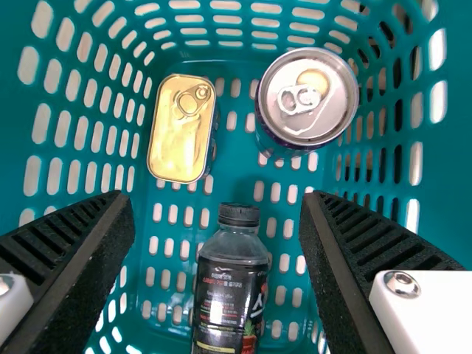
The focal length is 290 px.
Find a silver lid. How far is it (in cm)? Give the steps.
Location: (308, 94)
Opposite edges: (258, 96), (358, 96)
Apparent size = 358 - 258 = 100 px
Physical size ≈ 5.5 cm
Depth = focal length × physical size / apparent size = 290 × 5.5 / 100 = 15.9 cm
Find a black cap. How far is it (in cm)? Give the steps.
Location: (233, 214)
Opposite edges: (218, 214), (259, 214)
Apparent size = 259 - 218 = 41 px
Physical size ≈ 3.7 cm
Depth = focal length × physical size / apparent size = 290 × 3.7 / 41 = 26.2 cm
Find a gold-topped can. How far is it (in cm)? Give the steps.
Location: (186, 119)
Opposite edges: (176, 181), (192, 76)
Apparent size = √((192 - 176)² + (181 - 76)²) = 106 px
Physical size ≈ 9.9 cm
Depth = focal length × physical size / apparent size = 290 × 9.9 / 106 = 27.1 cm
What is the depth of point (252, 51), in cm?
29.6
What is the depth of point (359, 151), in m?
0.237
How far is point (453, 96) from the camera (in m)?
0.141
